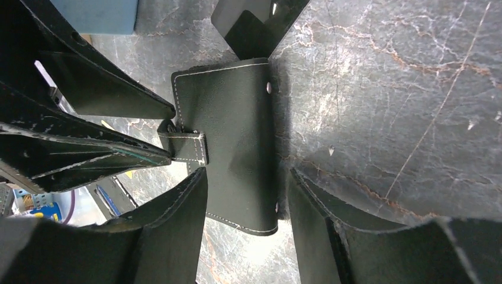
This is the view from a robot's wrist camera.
Q: Need the left-right offset of the card holder at (231, 136) wrt the fingertips. Report lengths in cm. Number only. Use signs: + is right.
A: -1.0
Q: Along the gripper's forward direction, how far do the fingertips have left to the card holder at (231, 136) in cm? Number only.
A: 2.0
